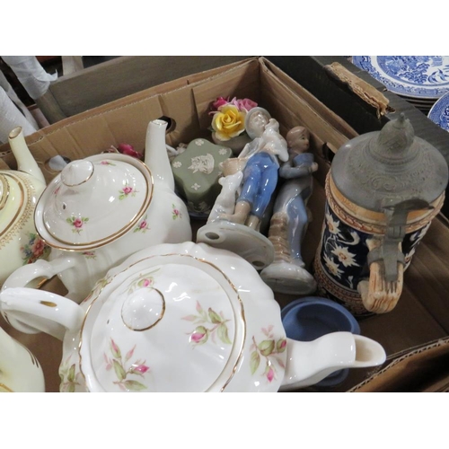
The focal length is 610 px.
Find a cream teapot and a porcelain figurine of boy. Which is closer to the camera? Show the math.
Cream teapot: pixel (106, 215), depth ≈ 49.2 cm
Porcelain figurine of boy: pixel (291, 220), depth ≈ 57.5 cm
Compare the depths: 49.2 < 57.5
Closer to the camera: cream teapot
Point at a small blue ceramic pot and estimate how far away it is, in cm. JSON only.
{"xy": [318, 325], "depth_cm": 54.9}
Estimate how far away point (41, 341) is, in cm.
56.9
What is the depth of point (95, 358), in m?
0.44
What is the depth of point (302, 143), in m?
0.59
